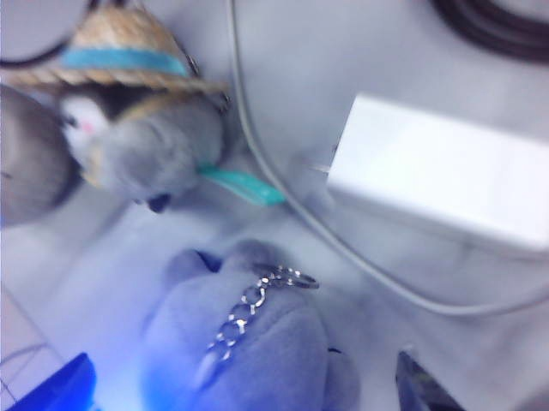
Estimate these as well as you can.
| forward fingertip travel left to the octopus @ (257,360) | 0.6 centimeters |
